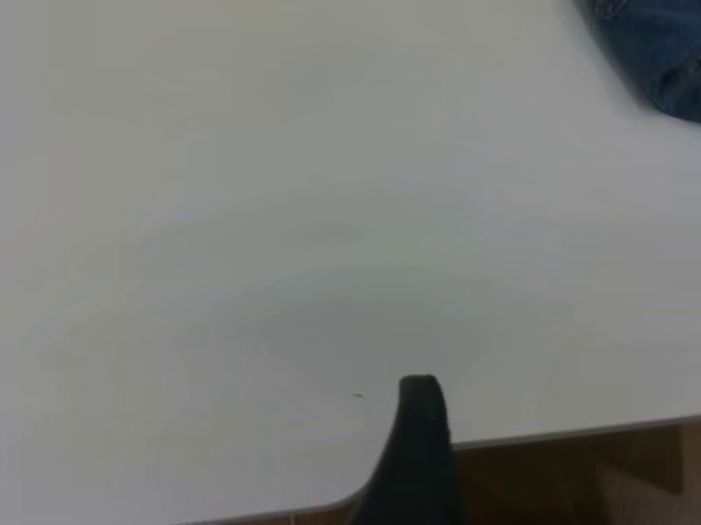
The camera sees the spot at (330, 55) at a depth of 54.5 cm.
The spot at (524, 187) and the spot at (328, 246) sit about 14.7 cm from each other.
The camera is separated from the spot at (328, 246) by 45.3 cm.
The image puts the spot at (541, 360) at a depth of 40.6 cm.
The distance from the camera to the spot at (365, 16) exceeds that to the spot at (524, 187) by 9.5 cm.
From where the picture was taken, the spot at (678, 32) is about 50.1 cm away.
